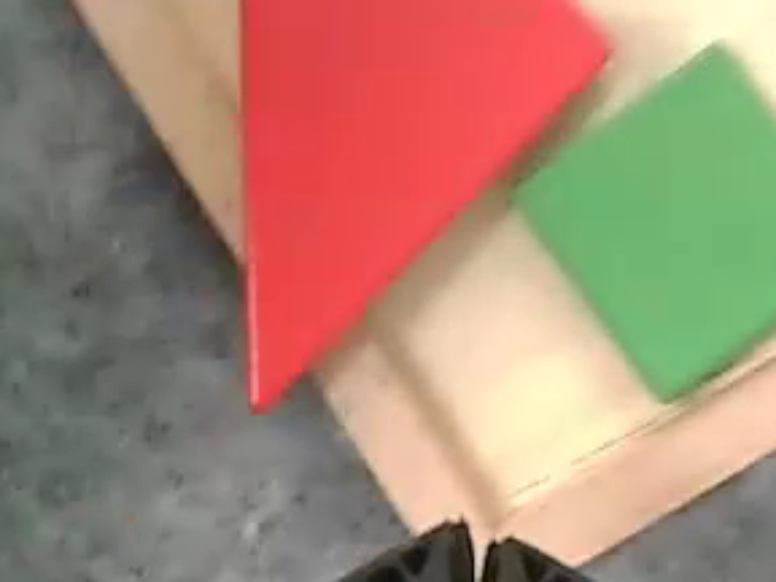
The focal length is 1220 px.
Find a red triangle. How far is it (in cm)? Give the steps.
Position in the image: (365, 22)
Opposite edges: (240, 67), (606, 58)
Span in pixels = √((606 - 240)² + (67 - 58)²) = 366 px
Real span ≈ 4.8 cm
Depth = focal length · real span / span in pixels = 1220 · 4.8 / 366 = 16.0 cm
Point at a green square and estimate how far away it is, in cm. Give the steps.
Position in the image: (688, 216)
Opposite edges: (613, 114), (772, 337)
Span in pixels = √((772 - 613)² + (337 - 114)²) = 274 px
Real span ≈ 3.6 cm
Depth = focal length · real span / span in pixels = 1220 · 3.6 / 274 = 16.0 cm
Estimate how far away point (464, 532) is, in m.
0.129
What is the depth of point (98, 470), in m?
0.174
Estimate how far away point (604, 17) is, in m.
0.168
